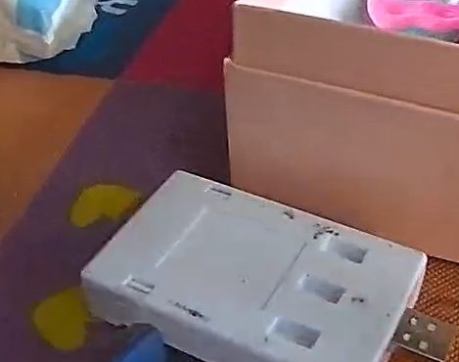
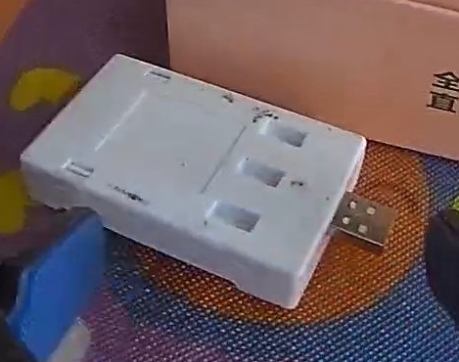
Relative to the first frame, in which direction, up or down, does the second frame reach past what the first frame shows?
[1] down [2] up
[1] down
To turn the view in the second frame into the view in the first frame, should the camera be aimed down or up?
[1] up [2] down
[1] up
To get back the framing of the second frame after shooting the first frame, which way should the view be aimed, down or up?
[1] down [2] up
[1] down
